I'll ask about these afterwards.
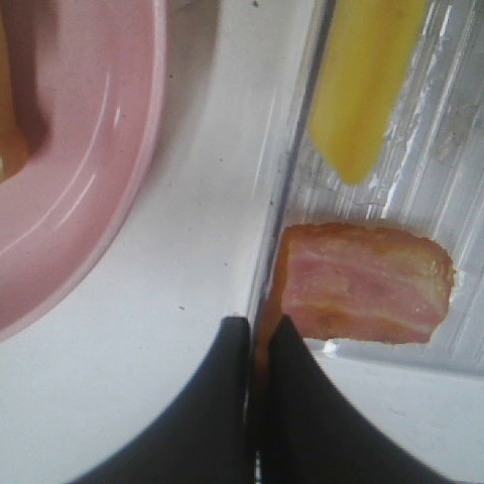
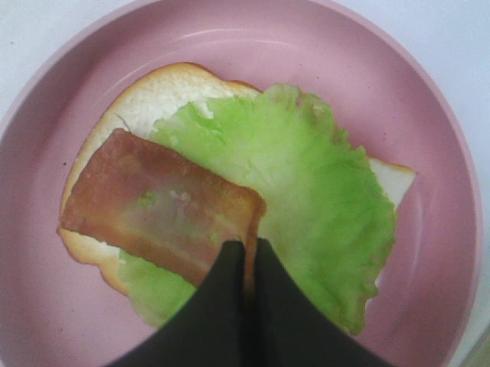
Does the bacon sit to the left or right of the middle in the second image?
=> left
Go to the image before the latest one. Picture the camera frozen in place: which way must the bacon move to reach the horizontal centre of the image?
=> left
